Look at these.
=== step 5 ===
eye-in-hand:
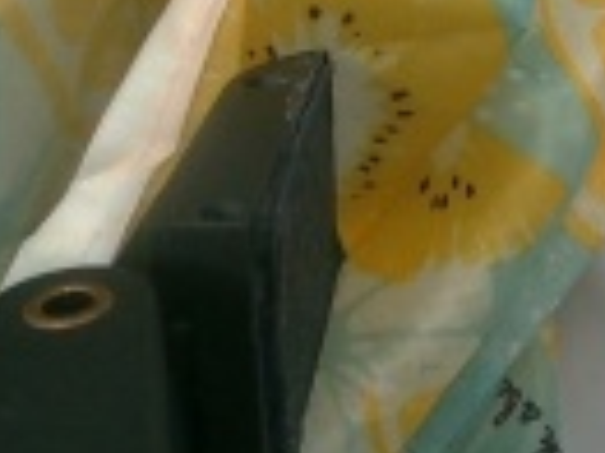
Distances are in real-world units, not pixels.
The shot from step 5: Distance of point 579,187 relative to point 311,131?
Straight line: 4.3 cm.

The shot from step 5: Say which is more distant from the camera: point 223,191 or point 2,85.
Point 2,85 is deeper.

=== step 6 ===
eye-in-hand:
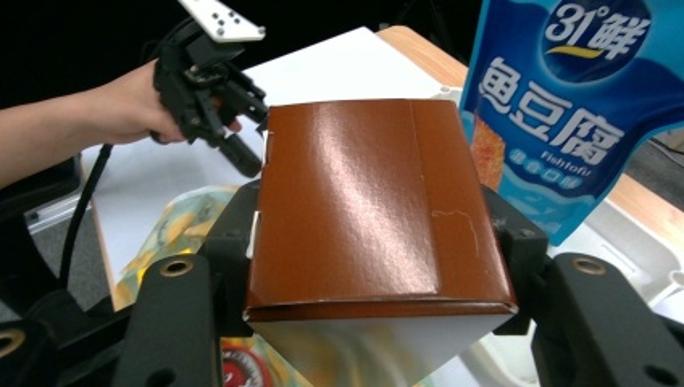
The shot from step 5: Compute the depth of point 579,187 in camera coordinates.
Roughly 11.4 cm from the viewpoint.

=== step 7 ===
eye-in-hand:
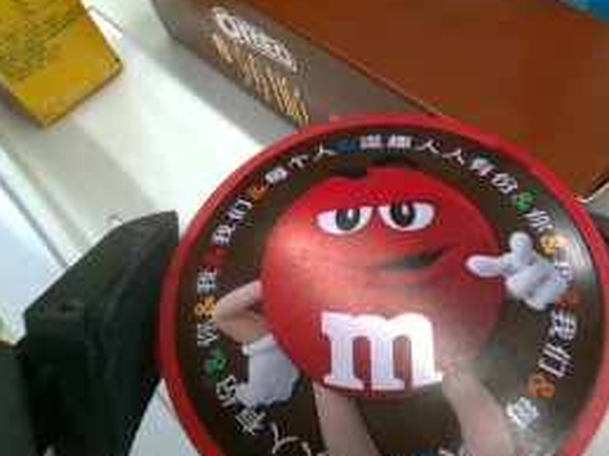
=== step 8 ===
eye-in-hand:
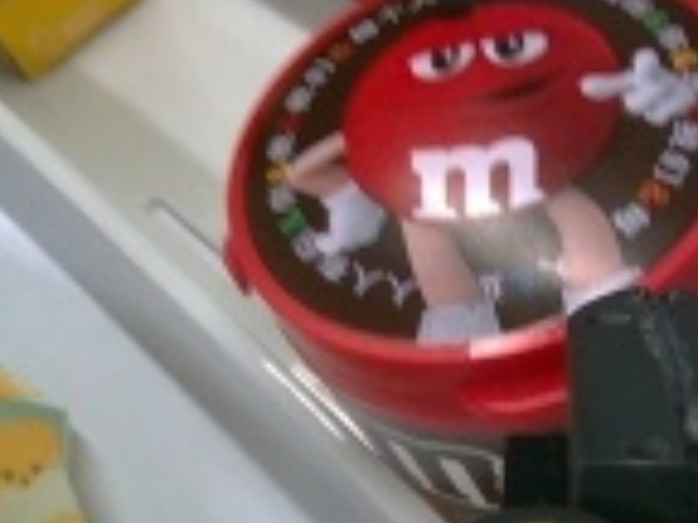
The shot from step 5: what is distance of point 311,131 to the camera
It's about 8.4 cm away.

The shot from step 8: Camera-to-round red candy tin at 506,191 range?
The depth is 12.0 cm.

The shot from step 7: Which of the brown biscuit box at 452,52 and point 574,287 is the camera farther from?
It's the brown biscuit box at 452,52.

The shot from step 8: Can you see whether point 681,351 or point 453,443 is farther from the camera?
Point 453,443, it's more distant.

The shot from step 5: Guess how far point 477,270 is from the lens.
The depth is 11.1 cm.

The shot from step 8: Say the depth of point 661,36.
Point 661,36 sits about 11.3 cm away.

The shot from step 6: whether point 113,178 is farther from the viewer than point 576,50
yes

